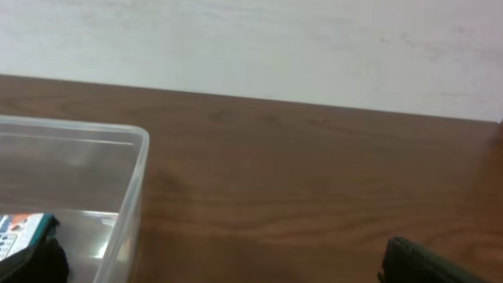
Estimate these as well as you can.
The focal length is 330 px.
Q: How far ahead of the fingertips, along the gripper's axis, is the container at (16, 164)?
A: 197 millimetres
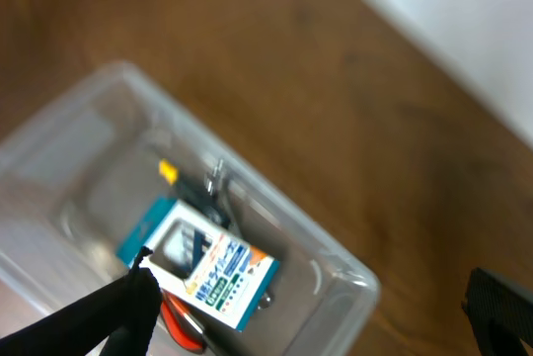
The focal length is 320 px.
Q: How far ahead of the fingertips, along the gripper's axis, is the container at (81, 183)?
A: 239 millimetres
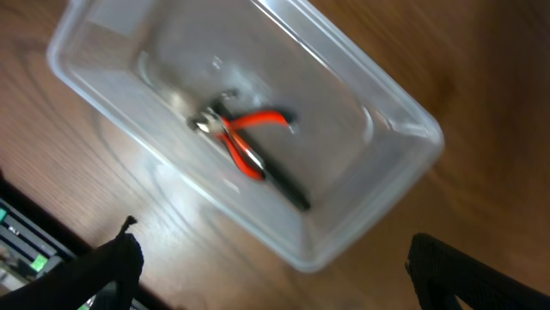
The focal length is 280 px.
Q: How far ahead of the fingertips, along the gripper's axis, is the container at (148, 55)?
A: 280 millimetres
